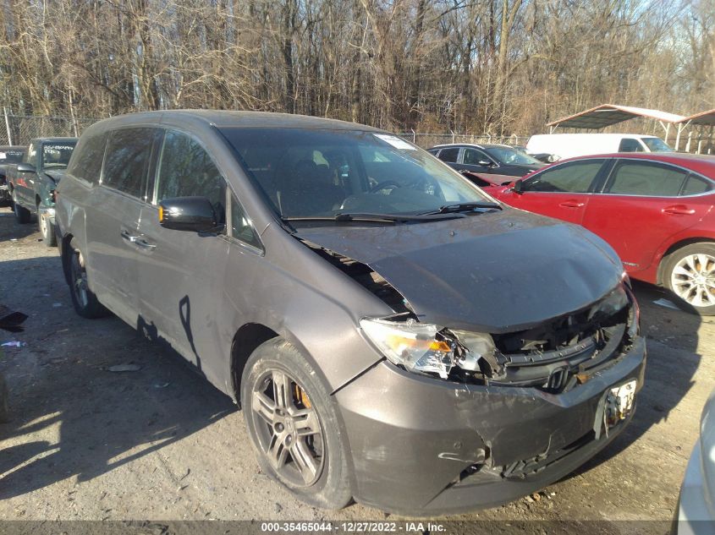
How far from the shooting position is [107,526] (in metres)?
2.37

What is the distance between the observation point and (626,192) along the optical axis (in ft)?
19.1

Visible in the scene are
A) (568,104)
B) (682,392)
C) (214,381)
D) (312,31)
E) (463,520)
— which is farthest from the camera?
(568,104)

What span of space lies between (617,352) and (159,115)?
332 centimetres

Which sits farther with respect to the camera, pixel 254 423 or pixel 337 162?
pixel 337 162

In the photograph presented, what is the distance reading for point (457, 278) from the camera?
2.24 metres

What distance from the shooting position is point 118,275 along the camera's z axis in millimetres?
3828

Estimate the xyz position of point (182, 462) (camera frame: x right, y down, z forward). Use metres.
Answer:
(-0.97, 1.08, 2.83)

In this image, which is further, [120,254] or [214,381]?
[120,254]

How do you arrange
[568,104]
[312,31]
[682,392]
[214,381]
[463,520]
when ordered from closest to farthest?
[463,520] → [214,381] → [682,392] → [312,31] → [568,104]

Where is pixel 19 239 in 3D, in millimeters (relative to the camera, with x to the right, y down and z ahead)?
(-5797, -478, 8789)

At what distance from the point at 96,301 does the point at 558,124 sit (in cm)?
2665

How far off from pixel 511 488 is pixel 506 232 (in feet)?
4.41

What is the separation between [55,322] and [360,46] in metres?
24.7

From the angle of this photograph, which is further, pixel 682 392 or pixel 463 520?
pixel 682 392

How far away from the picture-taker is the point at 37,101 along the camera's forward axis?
20.0m

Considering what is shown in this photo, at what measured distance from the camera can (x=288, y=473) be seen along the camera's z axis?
8.21ft

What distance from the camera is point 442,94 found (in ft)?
99.2

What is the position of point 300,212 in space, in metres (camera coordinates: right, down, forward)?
(-0.31, -0.30, 2.77)

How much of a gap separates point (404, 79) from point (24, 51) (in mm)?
17342

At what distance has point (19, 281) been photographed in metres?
6.27

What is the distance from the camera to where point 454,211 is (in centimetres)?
317

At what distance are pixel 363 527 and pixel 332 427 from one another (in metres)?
0.59
